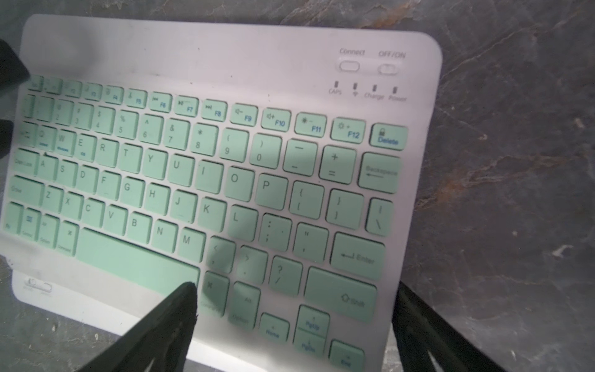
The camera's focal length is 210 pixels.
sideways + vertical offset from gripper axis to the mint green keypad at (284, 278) 0.5 cm to the left and 0.2 cm up.
